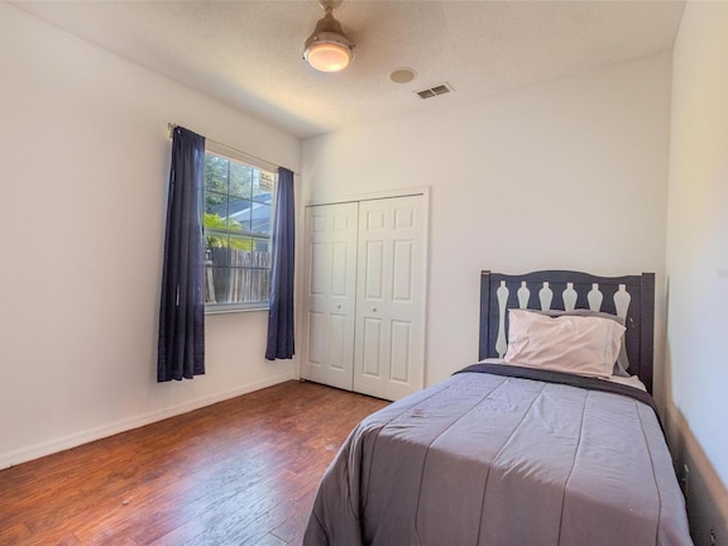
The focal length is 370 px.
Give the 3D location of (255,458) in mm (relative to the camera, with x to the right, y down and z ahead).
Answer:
(-673, 1149, 2270)

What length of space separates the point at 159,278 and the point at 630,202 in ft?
11.2

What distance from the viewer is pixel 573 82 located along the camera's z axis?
2.69m

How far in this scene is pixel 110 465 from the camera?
2133 mm

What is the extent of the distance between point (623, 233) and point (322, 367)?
114 inches

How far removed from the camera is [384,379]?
11.4 ft

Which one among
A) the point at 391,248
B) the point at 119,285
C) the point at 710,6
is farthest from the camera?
the point at 391,248

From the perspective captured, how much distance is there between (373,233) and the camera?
3599mm

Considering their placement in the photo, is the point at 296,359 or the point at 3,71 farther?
the point at 296,359

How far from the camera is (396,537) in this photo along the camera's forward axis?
1202 millimetres

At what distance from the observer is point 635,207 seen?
2.45 m

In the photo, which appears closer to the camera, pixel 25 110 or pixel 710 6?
pixel 710 6

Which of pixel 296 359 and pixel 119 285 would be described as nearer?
pixel 119 285

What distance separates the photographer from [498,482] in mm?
1068

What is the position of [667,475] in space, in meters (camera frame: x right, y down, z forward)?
(0.87, 0.58, 1.07)

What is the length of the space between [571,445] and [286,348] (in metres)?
2.93

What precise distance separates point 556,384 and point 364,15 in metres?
2.29

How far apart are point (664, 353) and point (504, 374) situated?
1.08 m

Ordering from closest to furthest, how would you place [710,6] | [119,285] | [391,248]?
[710,6] → [119,285] → [391,248]

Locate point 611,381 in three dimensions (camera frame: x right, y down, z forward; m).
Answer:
(1.32, 0.58, 1.99)

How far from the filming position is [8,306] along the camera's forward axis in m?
2.10

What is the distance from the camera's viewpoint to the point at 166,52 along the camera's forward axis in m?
2.51

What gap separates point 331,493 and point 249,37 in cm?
257
